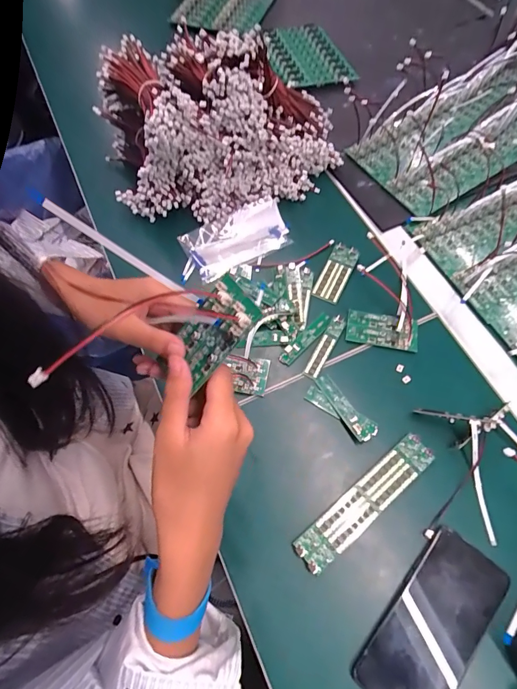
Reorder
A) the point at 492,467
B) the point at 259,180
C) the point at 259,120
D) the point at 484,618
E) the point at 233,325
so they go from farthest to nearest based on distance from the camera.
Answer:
the point at 259,180, the point at 259,120, the point at 492,467, the point at 484,618, the point at 233,325

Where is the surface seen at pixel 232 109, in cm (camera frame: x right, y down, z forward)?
(-3.1, -27.9, 45.9)

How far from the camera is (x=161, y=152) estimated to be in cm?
46.7

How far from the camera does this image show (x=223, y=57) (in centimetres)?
45.2

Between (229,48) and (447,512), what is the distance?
55.8 cm

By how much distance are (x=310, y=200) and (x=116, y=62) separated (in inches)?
11.61

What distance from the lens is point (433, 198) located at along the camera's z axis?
21.28 inches

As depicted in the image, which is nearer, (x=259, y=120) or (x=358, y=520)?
(x=358, y=520)

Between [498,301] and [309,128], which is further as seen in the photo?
[309,128]

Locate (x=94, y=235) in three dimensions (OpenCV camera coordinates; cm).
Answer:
(-9.5, -6.4, 22.6)

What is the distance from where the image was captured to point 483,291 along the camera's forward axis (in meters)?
0.48

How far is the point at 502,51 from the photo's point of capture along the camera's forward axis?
2.006ft

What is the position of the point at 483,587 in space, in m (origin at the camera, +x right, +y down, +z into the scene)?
(0.204, 0.221, 0.352)

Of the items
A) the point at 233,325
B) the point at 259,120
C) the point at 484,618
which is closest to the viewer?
the point at 233,325

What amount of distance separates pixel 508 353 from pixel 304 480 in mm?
282

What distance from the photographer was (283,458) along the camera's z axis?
409 mm

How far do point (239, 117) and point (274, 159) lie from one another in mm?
73

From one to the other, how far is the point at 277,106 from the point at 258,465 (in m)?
0.47

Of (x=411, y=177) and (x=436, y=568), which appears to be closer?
(x=436, y=568)

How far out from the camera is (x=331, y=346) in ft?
1.50

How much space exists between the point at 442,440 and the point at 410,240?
261 millimetres

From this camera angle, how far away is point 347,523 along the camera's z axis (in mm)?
376

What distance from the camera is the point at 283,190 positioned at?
541 millimetres
